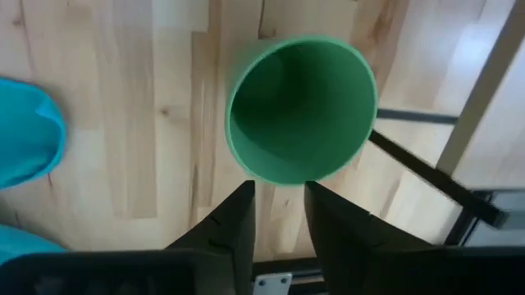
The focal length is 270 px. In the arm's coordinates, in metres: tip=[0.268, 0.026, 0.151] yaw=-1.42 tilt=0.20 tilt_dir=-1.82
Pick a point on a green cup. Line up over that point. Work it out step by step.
Green cup: at (301, 107)
Spot straight below the gripper: (240, 95)
Offset right in the image ≈ 0.049 m
Offset up in the image ≈ -0.003 m
Image right, in the arm's axes = (cos(yaw), sin(yaw)) = (cos(-1.42), sin(-1.42)) = (0.150, -0.989)
Image up, in the arm's axes = (-sin(yaw), cos(yaw)) = (0.989, 0.150)
Move = offset right * image right + offset up * image up = 0.049 * (0.150, -0.989) + (-0.003) * (0.989, 0.150) = (0.004, -0.049) m
New position = tip + move = (0.268, 0.026) + (0.004, -0.049) = (0.272, -0.023) m
Distance to move = sqrt(0.004^2 + (-0.049)^2) = 0.049 m
Lined up before the move (within 0.02 m)? 0.049 >= 0.02, so no
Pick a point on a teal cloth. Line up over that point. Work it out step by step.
Teal cloth: at (31, 121)
Spot straight below the gripper: (240, 95)
Offset right in the image ≈ -0.174 m
Offset up in the image ≈ -0.011 m
Image right, in the arm's axes = (cos(yaw), sin(yaw)) = (cos(-1.42), sin(-1.42)) = (0.150, -0.989)
Image up, in the arm's axes = (-sin(yaw), cos(yaw)) = (0.989, 0.150)
Move = offset right * image right + offset up * image up = -0.174 * (0.150, -0.989) + (-0.011) * (0.989, 0.150) = (-0.037, 0.170) m
New position = tip + move = (0.268, 0.026) + (-0.037, 0.170) = (0.231, 0.196) m
Distance to move = sqrt((-0.037)^2 + 0.170^2) = 0.174 m
Lined up before the move (within 0.02 m)? 0.174 >= 0.02, so no
